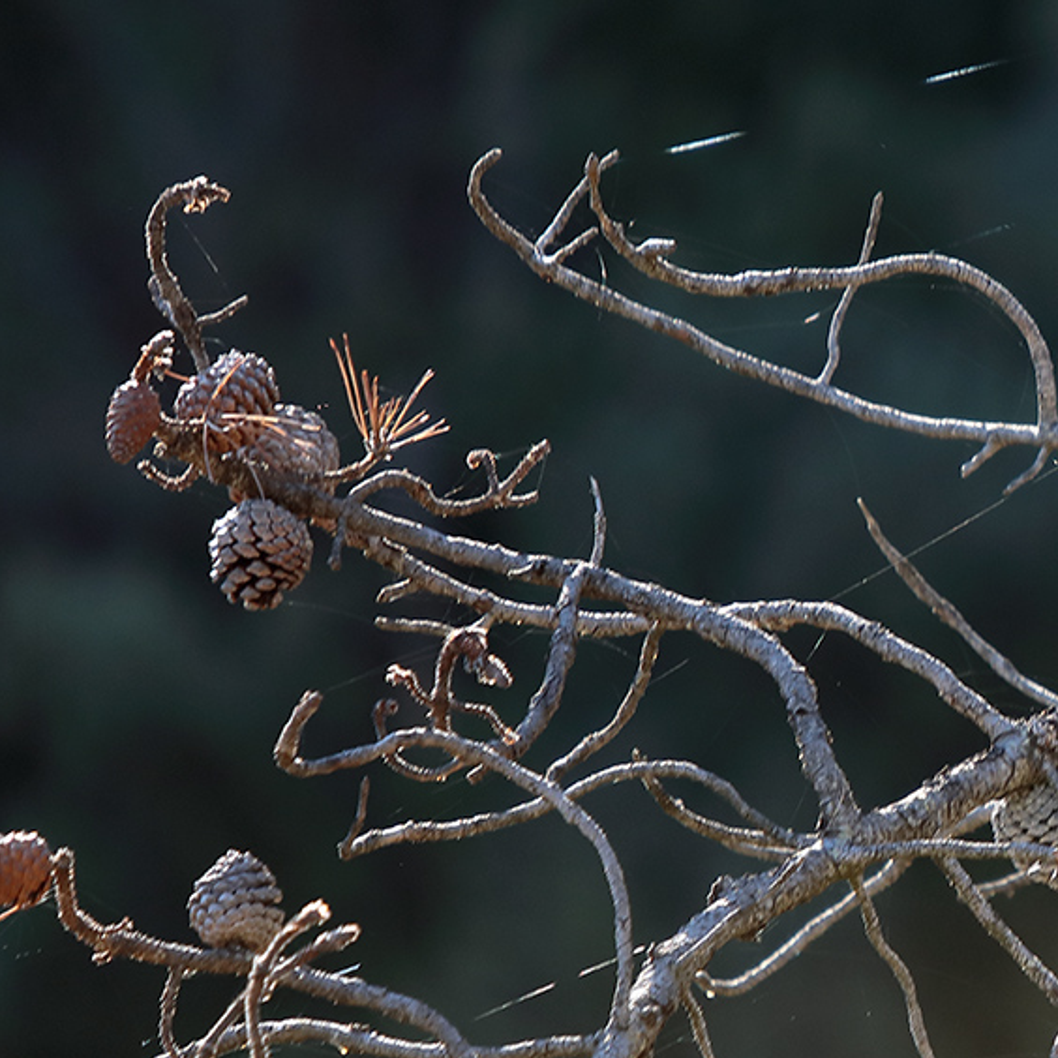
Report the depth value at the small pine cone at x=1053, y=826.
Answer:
Roughly 759 millimetres.
